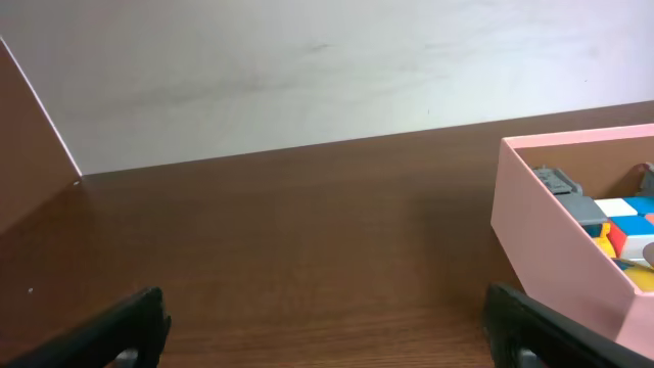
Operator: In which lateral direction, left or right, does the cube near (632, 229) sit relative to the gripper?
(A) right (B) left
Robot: A
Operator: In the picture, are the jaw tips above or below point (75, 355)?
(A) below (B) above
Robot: B
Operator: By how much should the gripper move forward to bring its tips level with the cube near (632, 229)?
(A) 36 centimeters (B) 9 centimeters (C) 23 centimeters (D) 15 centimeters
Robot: D
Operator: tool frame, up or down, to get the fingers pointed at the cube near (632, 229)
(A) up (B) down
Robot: B
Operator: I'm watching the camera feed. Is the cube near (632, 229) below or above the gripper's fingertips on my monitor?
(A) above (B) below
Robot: A
